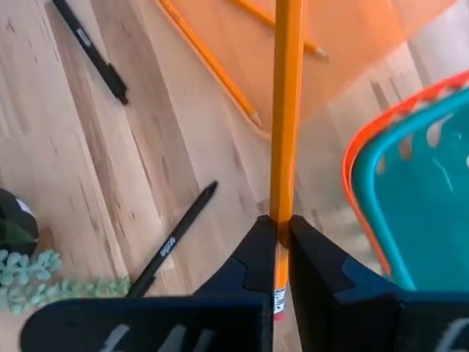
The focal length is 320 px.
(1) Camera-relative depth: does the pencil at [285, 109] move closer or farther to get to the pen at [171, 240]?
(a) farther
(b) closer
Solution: a
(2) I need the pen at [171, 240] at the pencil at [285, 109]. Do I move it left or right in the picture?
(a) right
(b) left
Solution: a
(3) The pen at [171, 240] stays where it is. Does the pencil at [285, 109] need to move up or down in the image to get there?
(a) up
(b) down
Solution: b
